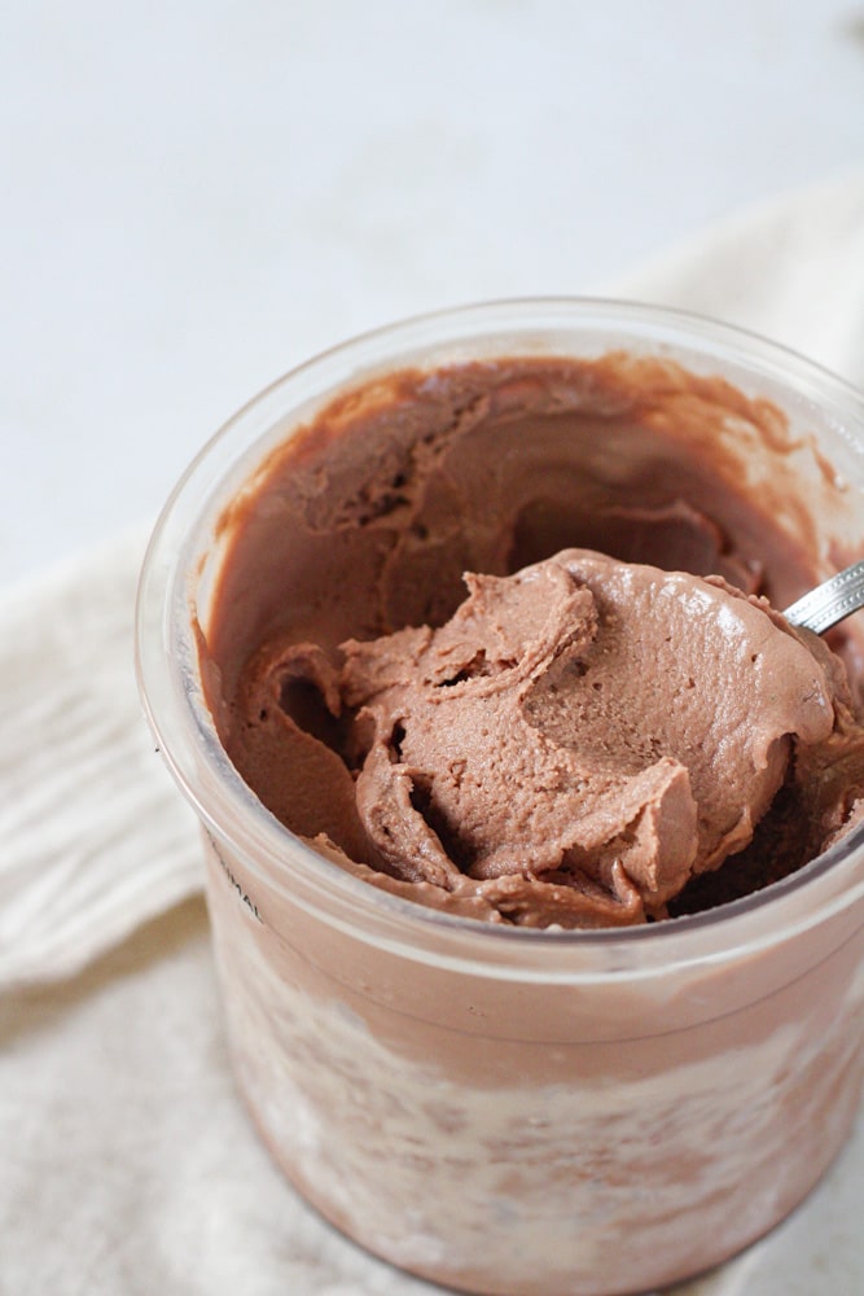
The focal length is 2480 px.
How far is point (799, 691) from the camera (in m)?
0.299
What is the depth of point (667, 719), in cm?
30.4
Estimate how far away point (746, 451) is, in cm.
34.3
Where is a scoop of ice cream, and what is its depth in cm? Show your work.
Position in the image: (582, 732)
Endpoints: (360, 767), (830, 694)
Size in pixels = √((830 − 360)² + (767 − 694)²) = 476 px
Physical size ≈ 5.8 cm
Distance from the camera = focal length × physical size / size in pixels = 2480 × 5.8 / 476 = 30.2 cm
